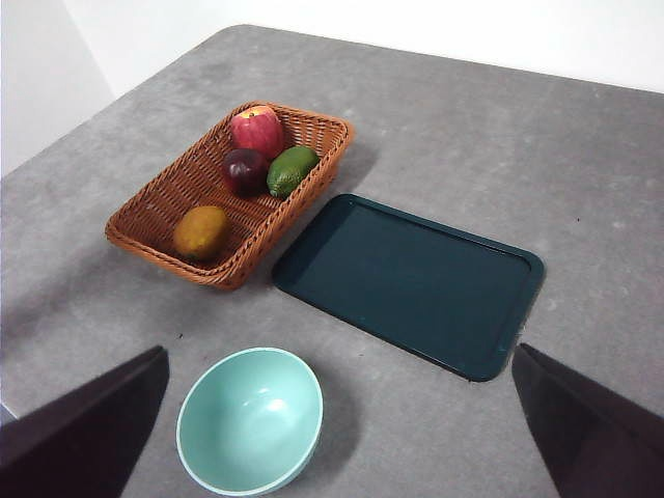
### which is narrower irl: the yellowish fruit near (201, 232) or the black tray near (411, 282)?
The yellowish fruit

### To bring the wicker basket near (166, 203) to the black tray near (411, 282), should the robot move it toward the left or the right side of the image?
Right

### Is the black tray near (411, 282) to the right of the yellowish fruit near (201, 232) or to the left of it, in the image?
Right

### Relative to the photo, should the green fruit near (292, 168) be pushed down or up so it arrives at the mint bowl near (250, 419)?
Down

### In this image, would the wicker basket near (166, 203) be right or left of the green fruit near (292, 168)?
Left

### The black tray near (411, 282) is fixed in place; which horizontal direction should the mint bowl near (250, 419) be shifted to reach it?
Right

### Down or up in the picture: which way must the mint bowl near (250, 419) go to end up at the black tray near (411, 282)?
Up

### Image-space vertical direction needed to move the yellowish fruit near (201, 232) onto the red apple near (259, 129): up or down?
Up

